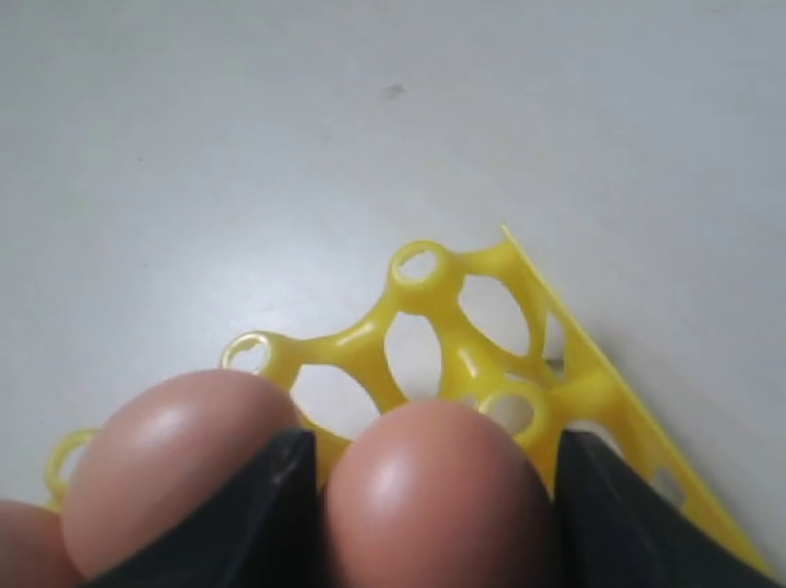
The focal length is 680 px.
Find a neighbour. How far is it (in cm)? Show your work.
Pixel: (173, 466)
Edge pixels: (64, 537), (256, 377)
Apparent size = √((256 - 64)² + (537 - 377)²) = 250 px
Physical size ≈ 4.9 cm
Depth = focal length × physical size / apparent size = 680 × 4.9 / 250 = 13.3 cm
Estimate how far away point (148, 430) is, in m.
0.14
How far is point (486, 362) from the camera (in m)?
0.16
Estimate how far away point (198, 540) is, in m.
0.08
